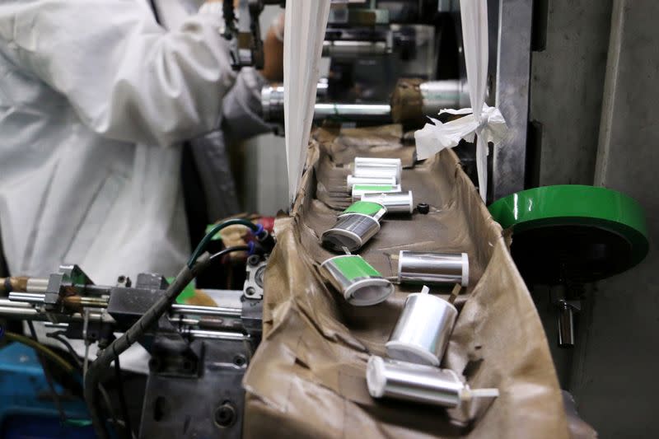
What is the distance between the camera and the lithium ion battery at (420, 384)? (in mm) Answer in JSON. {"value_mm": 566}
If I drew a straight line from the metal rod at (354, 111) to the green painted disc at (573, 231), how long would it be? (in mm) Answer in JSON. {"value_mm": 445}
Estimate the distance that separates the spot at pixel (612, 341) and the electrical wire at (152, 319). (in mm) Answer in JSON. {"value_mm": 522}
